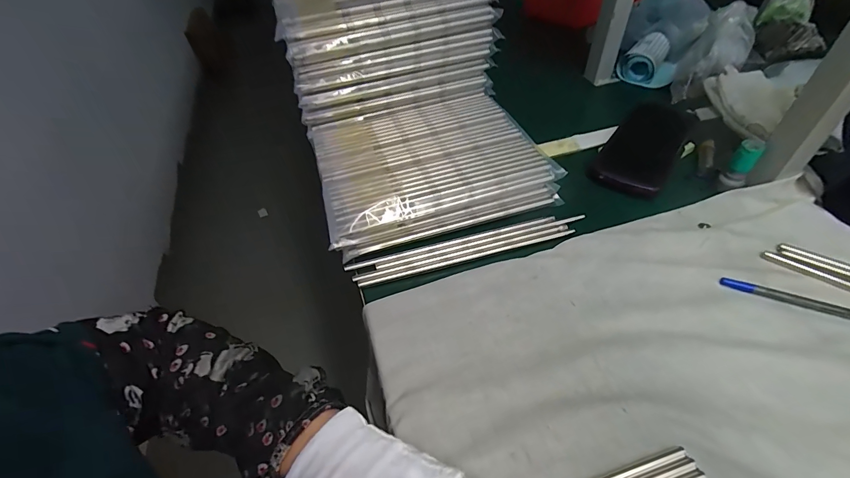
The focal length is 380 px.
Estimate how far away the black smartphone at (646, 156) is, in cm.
47.3
